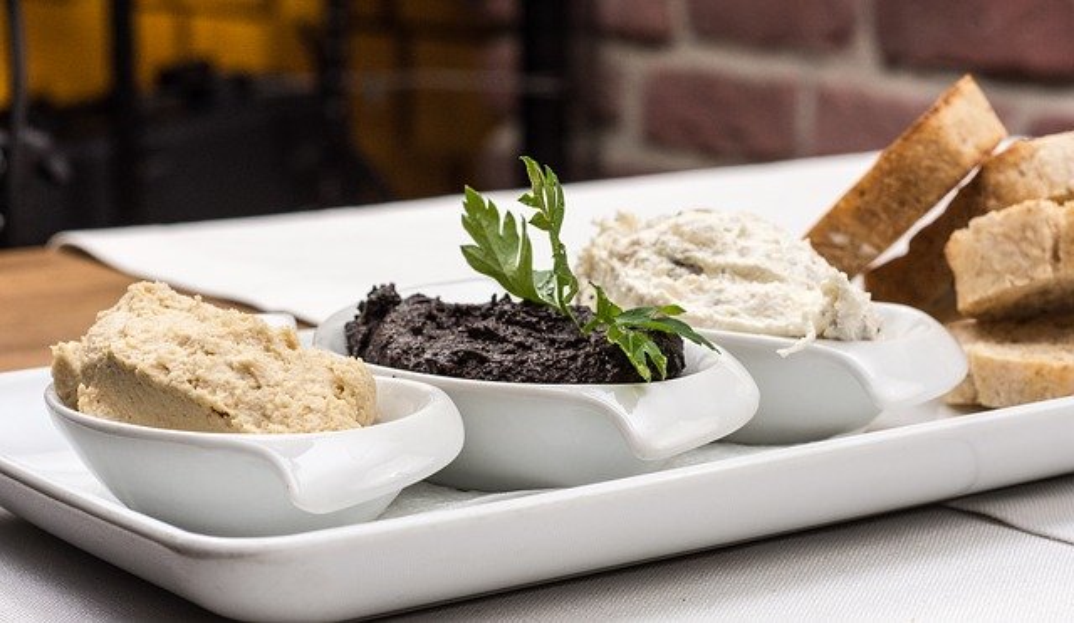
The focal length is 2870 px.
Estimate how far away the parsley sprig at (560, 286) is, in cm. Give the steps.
Opposite edges: (466, 187), (652, 382)
Physical size ≈ 5.8 cm
Size in the image = √((652 - 466)² + (382 - 187)²) = 269 px
Distance from the camera = focal length · physical size / size in the image = 2870 · 5.8 / 269 = 61.9 cm
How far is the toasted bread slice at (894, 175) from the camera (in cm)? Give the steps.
Opposite edges: (825, 258), (990, 102)
Physical size ≈ 5.8 cm
Size in the image = √((990 - 825)² + (258 - 102)²) = 227 px
Distance from the camera = focal length · physical size / size in the image = 2870 · 5.8 / 227 = 73.3 cm
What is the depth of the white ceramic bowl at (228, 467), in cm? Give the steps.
Opposite edges: (62, 436), (464, 428)
Physical size ≈ 7.7 cm
Size in the image = √((464 - 62)² + (436 - 428)²) = 402 px
Distance from the camera = focal length · physical size / size in the image = 2870 · 7.7 / 402 = 55.0 cm
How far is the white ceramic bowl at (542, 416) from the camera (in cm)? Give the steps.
Opposite edges: (402, 293), (760, 400)
Physical size ≈ 7.7 cm
Size in the image = √((760 - 402)² + (400 - 293)²) = 374 px
Distance from the camera = focal length · physical size / size in the image = 2870 · 7.7 / 374 = 59.1 cm
